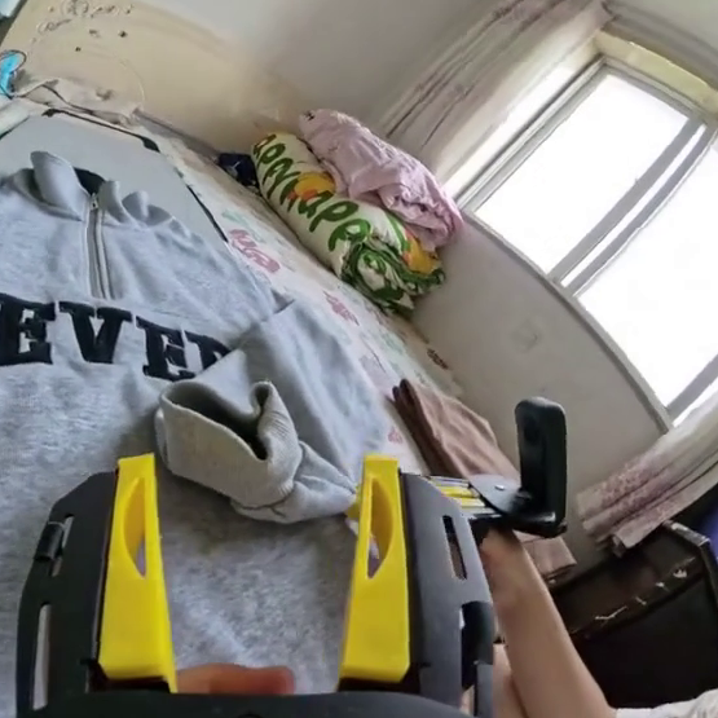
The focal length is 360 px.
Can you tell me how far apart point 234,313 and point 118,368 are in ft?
0.657

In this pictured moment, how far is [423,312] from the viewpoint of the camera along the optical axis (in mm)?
1649

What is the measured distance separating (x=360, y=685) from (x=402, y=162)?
1523 millimetres

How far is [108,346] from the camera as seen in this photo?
0.235 metres

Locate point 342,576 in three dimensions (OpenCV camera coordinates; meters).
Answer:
(-0.006, 0.162, 0.245)

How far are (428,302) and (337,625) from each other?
5.038 feet

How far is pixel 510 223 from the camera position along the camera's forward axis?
1.797 meters

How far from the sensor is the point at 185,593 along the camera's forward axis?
147mm

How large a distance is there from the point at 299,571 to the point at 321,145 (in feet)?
5.424

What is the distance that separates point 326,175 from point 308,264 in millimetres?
533

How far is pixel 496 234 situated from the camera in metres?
1.574

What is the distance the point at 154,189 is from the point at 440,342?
122.6cm

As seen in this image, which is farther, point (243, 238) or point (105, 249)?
point (243, 238)

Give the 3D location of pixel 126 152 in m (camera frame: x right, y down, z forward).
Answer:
(-0.561, -0.599, 0.779)

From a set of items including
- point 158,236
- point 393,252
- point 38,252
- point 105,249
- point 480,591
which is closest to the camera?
point 480,591

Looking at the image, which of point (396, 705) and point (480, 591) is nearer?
point (396, 705)

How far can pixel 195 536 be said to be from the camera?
0.589ft

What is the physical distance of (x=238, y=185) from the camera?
1.504 meters

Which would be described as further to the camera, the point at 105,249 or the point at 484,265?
the point at 484,265

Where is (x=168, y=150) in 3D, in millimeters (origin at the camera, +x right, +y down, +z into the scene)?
(-646, -838, 1170)

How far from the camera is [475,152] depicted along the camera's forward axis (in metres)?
1.658

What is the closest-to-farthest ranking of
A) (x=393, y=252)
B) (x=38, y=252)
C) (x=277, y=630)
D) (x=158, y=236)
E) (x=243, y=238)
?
(x=277, y=630), (x=38, y=252), (x=158, y=236), (x=243, y=238), (x=393, y=252)

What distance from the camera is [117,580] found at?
0.055 m
